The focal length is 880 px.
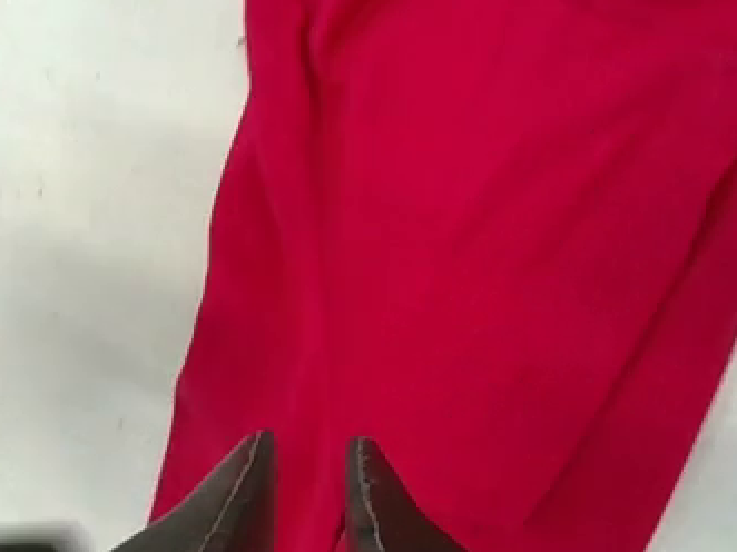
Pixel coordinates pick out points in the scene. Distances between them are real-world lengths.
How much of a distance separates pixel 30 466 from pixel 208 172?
0.182 m

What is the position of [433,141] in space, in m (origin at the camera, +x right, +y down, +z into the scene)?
(0.023, -0.047, 0.316)

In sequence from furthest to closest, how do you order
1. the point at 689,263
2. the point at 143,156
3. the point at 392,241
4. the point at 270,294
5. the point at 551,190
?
the point at 143,156 > the point at 270,294 > the point at 392,241 > the point at 551,190 > the point at 689,263

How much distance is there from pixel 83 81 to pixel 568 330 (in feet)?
0.893

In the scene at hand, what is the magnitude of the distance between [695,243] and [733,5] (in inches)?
2.79

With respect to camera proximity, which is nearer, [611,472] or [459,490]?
[611,472]

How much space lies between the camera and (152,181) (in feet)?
1.312

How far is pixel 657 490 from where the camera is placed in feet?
0.888

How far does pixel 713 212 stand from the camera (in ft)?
0.878

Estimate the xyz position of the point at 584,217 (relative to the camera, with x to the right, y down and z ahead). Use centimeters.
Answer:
(7.0, -1.9, 28.6)

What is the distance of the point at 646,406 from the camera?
0.273m

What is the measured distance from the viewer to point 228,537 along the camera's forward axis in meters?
0.094

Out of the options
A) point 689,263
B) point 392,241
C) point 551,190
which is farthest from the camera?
point 392,241

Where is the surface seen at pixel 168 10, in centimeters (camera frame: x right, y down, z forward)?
(-9.0, -11.9, 40.2)

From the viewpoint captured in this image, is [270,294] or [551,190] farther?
[270,294]

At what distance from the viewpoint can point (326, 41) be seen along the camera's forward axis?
33.8cm

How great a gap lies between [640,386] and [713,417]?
24mm

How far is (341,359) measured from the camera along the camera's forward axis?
0.330 m

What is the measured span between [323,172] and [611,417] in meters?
0.141

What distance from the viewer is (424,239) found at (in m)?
0.316

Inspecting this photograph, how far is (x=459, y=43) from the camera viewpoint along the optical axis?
1.025 ft

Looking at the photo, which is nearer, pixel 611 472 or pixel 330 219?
pixel 611 472

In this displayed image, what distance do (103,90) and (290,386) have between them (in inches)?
7.07
